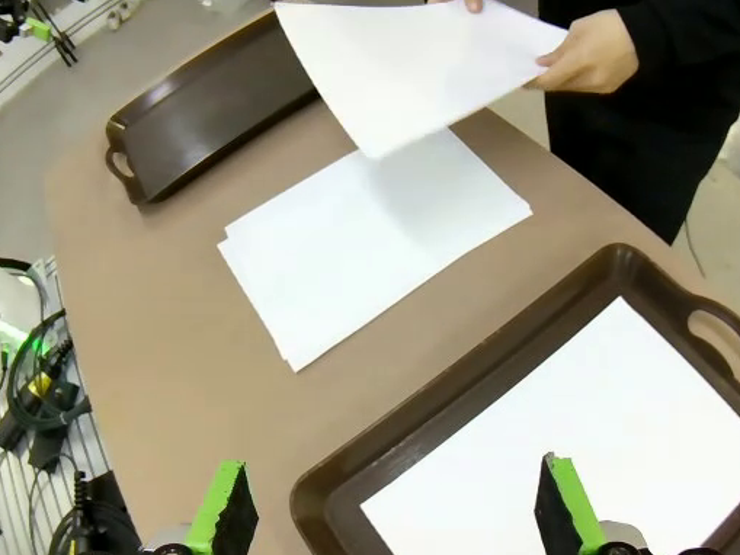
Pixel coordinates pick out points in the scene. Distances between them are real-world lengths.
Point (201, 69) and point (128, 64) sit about 2.68 m from each other.
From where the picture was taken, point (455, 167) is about 0.59 m away.
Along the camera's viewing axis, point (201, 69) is 0.84 m out.
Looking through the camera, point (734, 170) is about 1.51 m away.
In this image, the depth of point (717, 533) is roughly 0.32 m.
